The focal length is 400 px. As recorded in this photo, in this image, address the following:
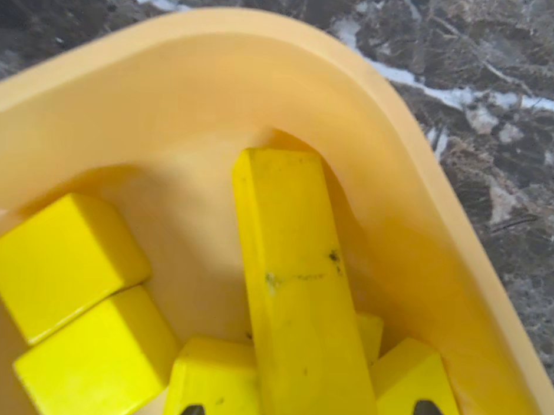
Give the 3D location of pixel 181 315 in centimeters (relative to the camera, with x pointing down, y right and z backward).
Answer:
(3.6, -3.3, -14.6)

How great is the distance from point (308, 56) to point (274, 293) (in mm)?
62

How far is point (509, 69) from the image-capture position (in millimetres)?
164

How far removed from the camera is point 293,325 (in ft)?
0.37

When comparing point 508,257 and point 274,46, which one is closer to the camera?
point 274,46

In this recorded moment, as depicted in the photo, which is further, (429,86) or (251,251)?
(429,86)

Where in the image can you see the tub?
[172, 94]

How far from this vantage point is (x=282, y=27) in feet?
0.30

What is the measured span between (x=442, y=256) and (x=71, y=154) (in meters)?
0.10

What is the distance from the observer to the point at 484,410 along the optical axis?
0.392 ft

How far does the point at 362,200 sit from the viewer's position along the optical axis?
13.0cm

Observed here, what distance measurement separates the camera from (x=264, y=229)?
0.13 meters

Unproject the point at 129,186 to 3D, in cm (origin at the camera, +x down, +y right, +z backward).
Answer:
(-0.7, -5.1, -14.3)

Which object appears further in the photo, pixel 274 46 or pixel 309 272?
pixel 309 272

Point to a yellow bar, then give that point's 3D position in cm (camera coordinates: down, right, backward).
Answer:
(305, 306), at (2.7, 0.9, -11.8)

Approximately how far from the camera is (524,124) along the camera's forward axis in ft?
0.54

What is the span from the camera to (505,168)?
0.16 m

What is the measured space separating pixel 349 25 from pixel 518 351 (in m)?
0.13

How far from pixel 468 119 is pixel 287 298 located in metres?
0.11
